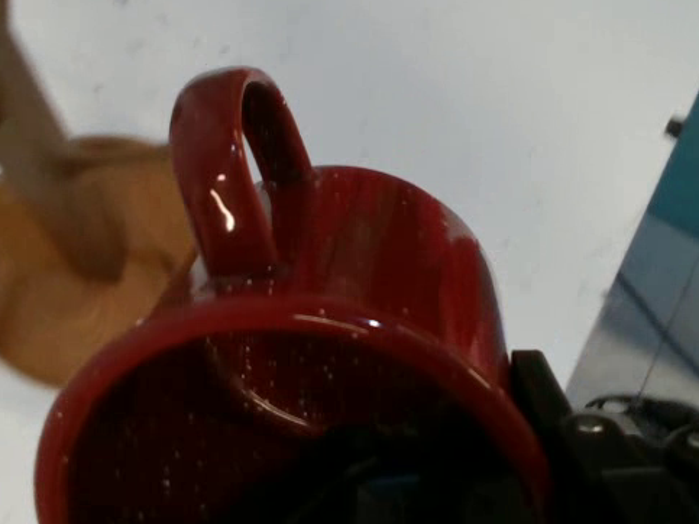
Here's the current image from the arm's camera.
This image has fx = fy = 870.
1. How far would I have to move to get from point (x=508, y=125) to the point located at (x=13, y=178) in a straight line in cm? A rough figure will do.
30
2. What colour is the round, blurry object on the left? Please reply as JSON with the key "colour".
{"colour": "light brown"}
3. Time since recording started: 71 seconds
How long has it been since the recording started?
It has been 71 seconds since the recording started.
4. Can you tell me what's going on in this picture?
A shiny mug is seen up close from a gripper's camera, tilted above a white surface with a blurry wooden object off to the left.
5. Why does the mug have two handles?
Only one handle can be seen on the mug.
6. What's the z-distance of the point located at (x=13, y=178) from the camera in cm? A rough figure will do.
33
